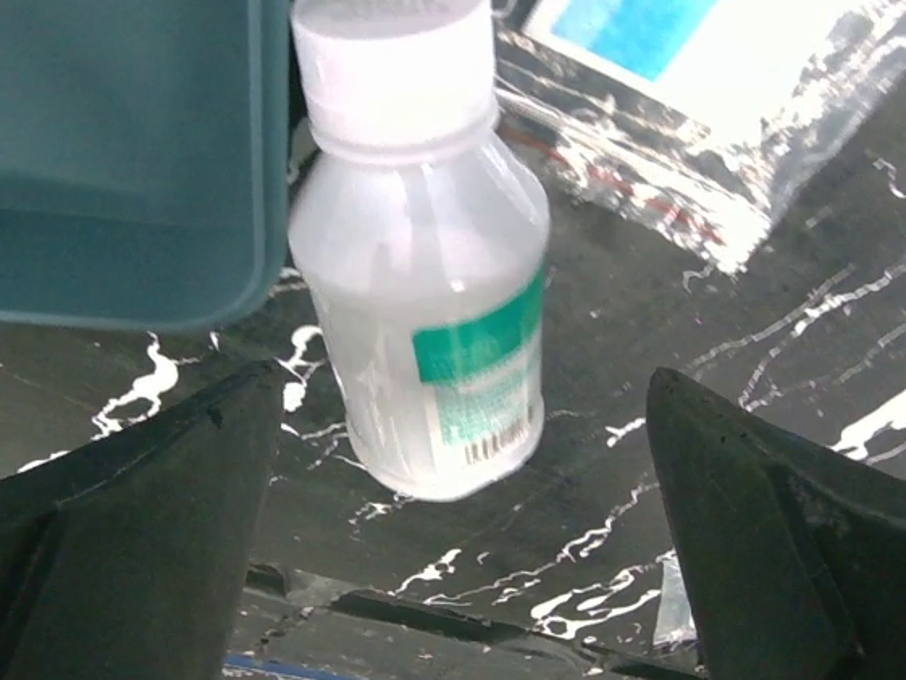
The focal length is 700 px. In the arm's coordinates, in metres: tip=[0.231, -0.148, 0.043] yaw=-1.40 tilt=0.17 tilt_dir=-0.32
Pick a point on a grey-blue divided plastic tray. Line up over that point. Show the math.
Grey-blue divided plastic tray: pixel (44, 42)
Where the gripper would land: (460, 381)
Offset right in the image: about -0.070 m
Offset up in the image: about 0.065 m
Image right, in the arm's axes = (cos(yaw), sin(yaw)) = (cos(-1.40), sin(-1.40)) = (0.170, -0.985)
Image up, in the arm's axes = (-sin(yaw), cos(yaw)) = (0.985, 0.170)
Move = offset right * image right + offset up * image up = -0.070 * (0.170, -0.985) + 0.065 * (0.985, 0.170) = (0.052, 0.080) m
Target = tip + move = (0.231, -0.148) + (0.052, 0.080) = (0.283, -0.068) m
Length of the move = sqrt(0.052^2 + 0.080^2) = 0.095 m
Lined up before the move (within 0.02 m)? 0.095 >= 0.02, so no
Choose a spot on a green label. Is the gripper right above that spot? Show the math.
Green label: pixel (457, 349)
Where the gripper would land: (460, 381)
Offset right in the image: about -0.001 m
Offset up in the image: about 0.028 m
Image right, in the arm's axes = (cos(yaw), sin(yaw)) = (cos(-1.40), sin(-1.40)) = (0.170, -0.985)
Image up, in the arm's axes = (-sin(yaw), cos(yaw)) = (0.985, 0.170)
Move = offset right * image right + offset up * image up = -0.001 * (0.170, -0.985) + 0.028 * (0.985, 0.170) = (0.027, 0.006) m
Target = tip + move = (0.231, -0.148) + (0.027, 0.006) = (0.258, -0.142) m
Length of the move = sqrt(0.027^2 + 0.006^2) = 0.028 m
Lined up (within 0.02 m)? 0.028 >= 0.02, so no
